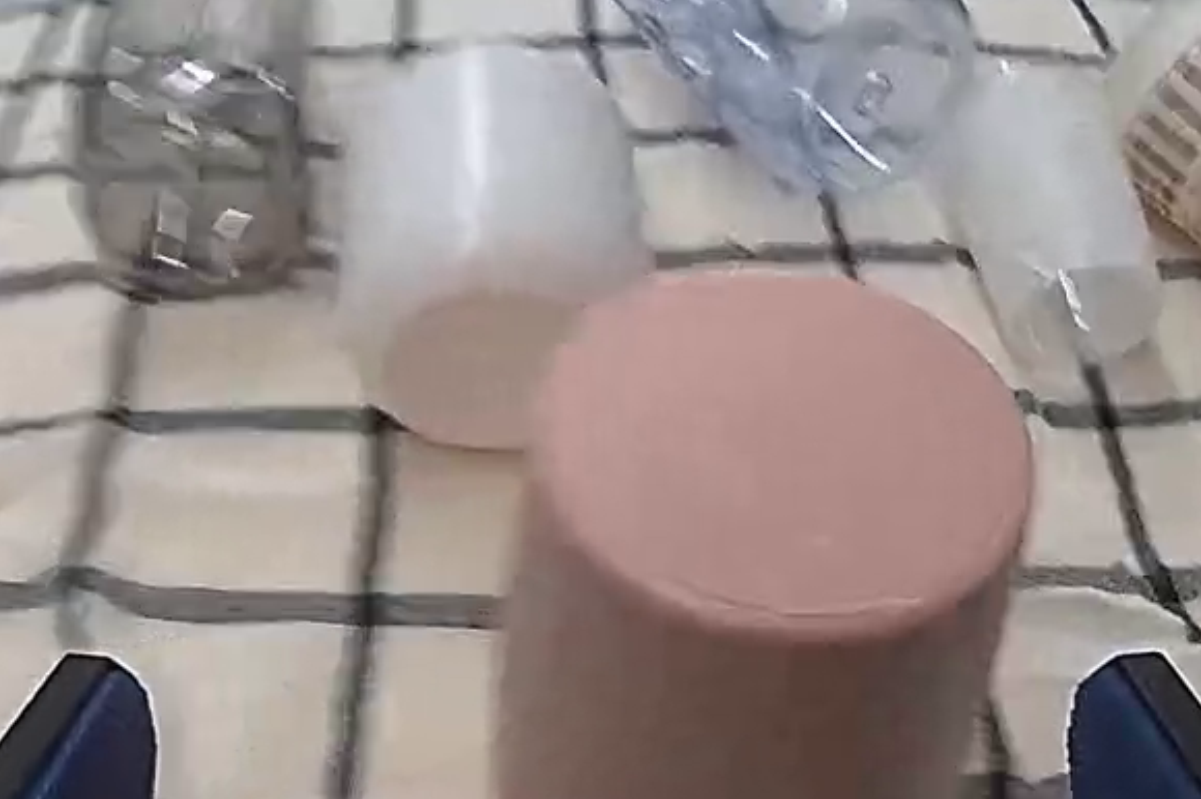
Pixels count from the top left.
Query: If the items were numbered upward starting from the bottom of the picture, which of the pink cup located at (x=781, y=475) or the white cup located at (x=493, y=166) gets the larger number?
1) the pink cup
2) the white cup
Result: 2) the white cup
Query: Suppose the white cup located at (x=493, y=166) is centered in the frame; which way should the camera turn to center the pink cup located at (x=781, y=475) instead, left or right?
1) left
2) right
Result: 2) right
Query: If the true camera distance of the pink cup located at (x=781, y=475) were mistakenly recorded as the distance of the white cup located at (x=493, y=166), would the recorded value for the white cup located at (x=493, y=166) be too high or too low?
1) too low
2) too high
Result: 1) too low
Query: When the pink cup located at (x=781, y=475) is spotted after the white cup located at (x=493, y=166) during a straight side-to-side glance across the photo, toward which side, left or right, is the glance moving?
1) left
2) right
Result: 2) right
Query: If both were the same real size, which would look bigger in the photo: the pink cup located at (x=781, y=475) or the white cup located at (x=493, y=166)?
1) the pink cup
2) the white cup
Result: 1) the pink cup
